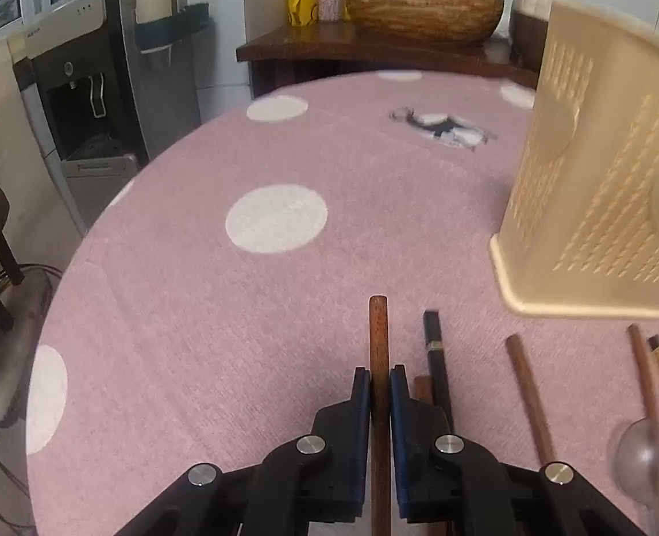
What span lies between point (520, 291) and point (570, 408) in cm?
6.8

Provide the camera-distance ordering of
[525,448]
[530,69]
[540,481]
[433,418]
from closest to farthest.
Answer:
[540,481] → [433,418] → [525,448] → [530,69]

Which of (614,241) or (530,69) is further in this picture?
(530,69)

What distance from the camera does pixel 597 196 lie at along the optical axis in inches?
4.33

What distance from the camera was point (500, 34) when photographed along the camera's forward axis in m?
0.798

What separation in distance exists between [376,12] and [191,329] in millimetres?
737

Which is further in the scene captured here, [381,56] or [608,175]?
[381,56]

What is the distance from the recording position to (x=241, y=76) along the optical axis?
30.75 inches

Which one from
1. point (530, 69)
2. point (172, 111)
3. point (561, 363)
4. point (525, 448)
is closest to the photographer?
point (525, 448)

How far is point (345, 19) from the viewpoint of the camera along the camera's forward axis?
847mm

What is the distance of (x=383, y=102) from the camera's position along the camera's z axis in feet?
1.202

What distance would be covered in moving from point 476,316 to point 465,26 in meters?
0.705

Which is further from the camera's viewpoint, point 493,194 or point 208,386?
point 493,194

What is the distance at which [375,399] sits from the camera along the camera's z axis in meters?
0.112

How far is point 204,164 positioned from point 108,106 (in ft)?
1.851

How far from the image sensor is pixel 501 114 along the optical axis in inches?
14.06

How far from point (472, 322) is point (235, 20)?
85.5cm

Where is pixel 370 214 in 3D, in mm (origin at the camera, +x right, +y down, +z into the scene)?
(26, -35, 230)

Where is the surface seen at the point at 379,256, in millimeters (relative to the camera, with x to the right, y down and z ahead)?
(29, -7, 204)

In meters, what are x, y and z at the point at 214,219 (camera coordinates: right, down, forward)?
(-0.081, -0.034, 0.236)

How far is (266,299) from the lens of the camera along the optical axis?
186mm

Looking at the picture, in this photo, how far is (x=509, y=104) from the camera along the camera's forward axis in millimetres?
383

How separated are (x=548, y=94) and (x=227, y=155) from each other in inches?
10.09
